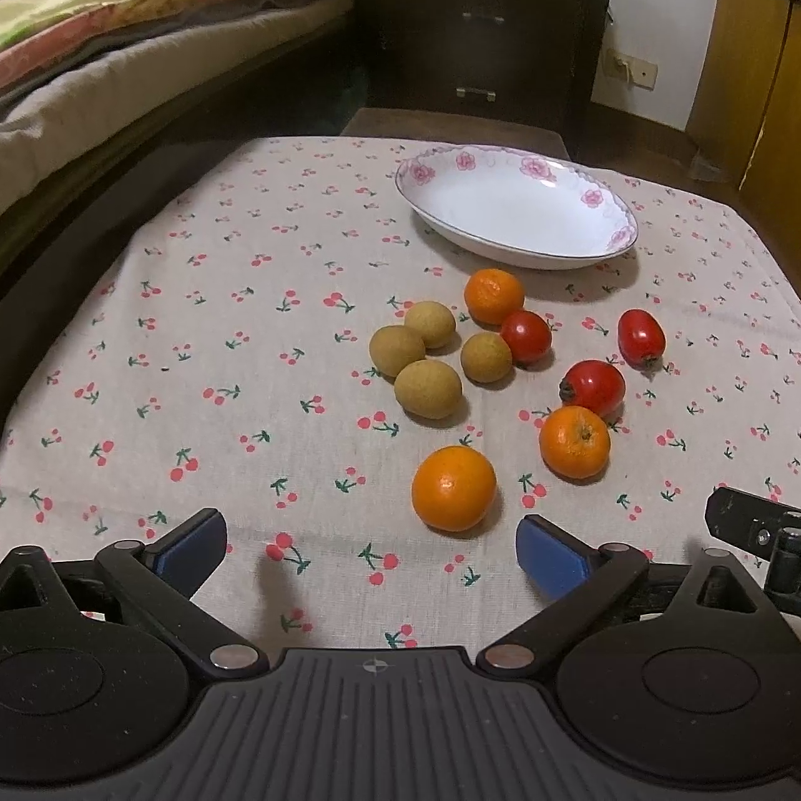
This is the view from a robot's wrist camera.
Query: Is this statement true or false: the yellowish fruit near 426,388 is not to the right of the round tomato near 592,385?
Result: true
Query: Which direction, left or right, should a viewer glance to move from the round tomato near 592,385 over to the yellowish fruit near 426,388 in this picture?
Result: left
